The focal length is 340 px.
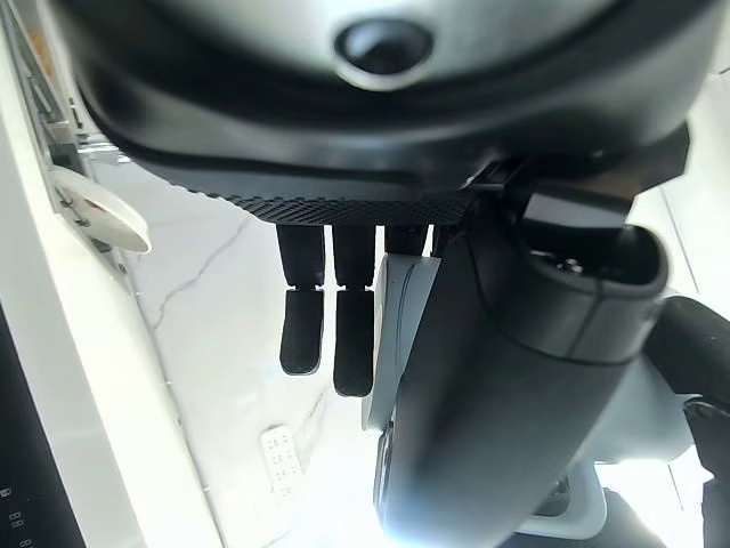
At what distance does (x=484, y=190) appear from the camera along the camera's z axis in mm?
63

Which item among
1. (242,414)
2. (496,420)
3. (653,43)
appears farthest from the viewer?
(242,414)

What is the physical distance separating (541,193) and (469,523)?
0.08 metres

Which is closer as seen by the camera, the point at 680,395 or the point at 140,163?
the point at 140,163

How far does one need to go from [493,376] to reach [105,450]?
0.34 meters

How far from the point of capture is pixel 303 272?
0.496 feet

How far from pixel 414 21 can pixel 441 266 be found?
0.137ft

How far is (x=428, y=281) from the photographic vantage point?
116mm

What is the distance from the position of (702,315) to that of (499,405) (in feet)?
0.33

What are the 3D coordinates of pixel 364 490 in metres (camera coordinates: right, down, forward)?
(-0.043, 0.501, 0.861)

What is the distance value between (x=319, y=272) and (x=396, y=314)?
5.2 cm

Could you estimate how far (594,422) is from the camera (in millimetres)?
66

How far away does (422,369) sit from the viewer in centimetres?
7.8

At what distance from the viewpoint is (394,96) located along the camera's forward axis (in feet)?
0.17

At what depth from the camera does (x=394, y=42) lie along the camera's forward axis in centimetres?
4.5

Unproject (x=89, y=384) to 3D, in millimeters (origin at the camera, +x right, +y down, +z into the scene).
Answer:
(-236, 77, 278)

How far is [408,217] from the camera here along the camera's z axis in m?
0.11

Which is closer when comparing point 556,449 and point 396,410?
point 556,449

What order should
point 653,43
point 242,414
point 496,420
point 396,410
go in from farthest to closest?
point 242,414 → point 396,410 → point 496,420 → point 653,43

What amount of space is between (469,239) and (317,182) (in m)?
0.03

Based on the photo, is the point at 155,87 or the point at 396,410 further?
the point at 396,410

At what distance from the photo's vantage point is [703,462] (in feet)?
0.36

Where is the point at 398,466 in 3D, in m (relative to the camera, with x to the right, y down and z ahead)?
(0.004, 0.046, 0.090)
